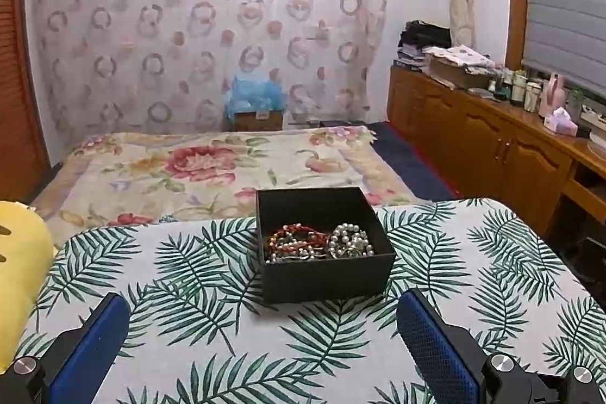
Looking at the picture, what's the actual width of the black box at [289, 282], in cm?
14.3 centimetres
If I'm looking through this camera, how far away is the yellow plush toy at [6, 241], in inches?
19.8 inches
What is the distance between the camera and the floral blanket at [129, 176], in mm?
1141 millimetres
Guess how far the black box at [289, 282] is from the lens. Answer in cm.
30.4 centimetres
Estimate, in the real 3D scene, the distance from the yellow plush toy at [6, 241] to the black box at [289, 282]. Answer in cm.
55.7 centimetres
